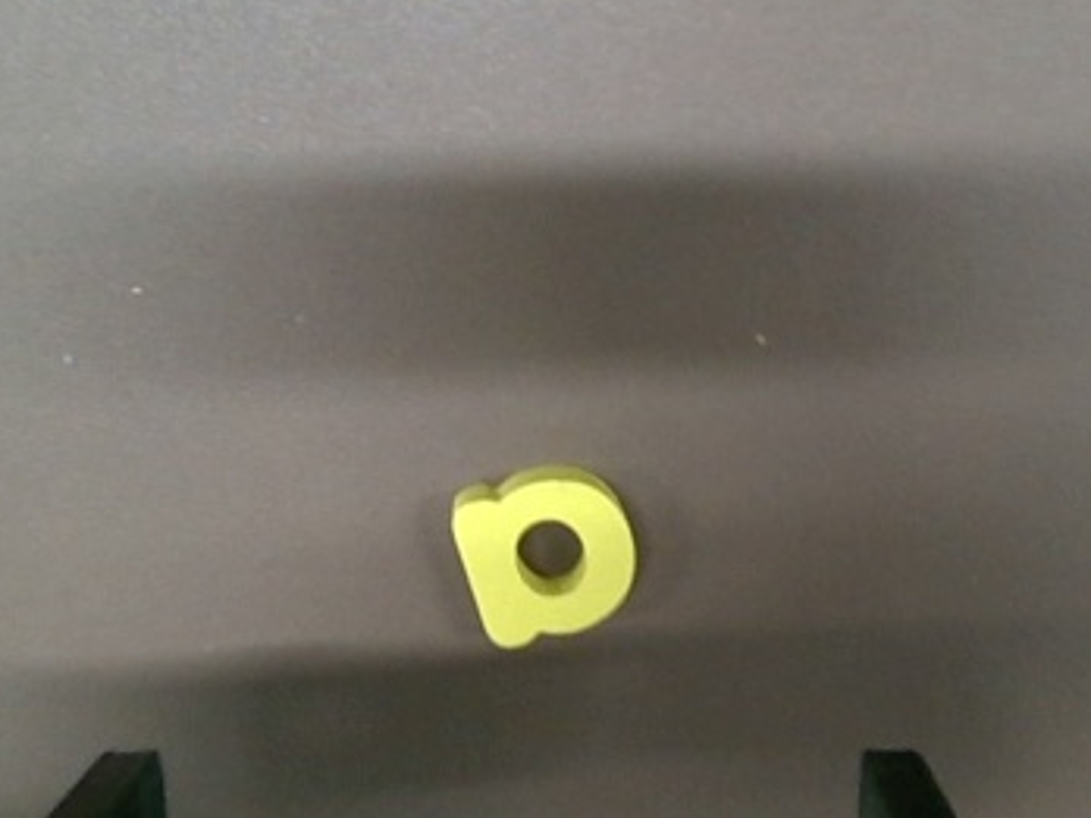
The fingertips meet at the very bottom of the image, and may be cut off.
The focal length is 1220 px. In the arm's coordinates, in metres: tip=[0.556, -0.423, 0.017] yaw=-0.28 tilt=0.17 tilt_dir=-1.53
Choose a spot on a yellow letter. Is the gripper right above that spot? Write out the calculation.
Yellow letter: pixel (521, 606)
Where the gripper would land: (514, 674)
Gap right in the picture ≈ 0.002 m
Gap up in the picture ≈ 0.014 m
Picture right, in the arm's axes = (cos(yaw), sin(yaw)) = (cos(-0.28), sin(-0.28)) = (0.961, -0.276)
Picture up, in the arm's axes = (-sin(yaw), cos(yaw)) = (0.276, 0.961)
Move = gap right × picture right + gap up × picture up = 0.002 × (0.961, -0.276) + 0.014 × (0.276, 0.961) = (0.006, 0.013) m
Goal = tip + move = (0.556, -0.423) + (0.006, 0.013) = (0.562, -0.410) m
Length of the move = √(0.006² + 0.013²) = 0.014 m
Lined up (within 0.02 m)? 0.014 < 0.02, so yes
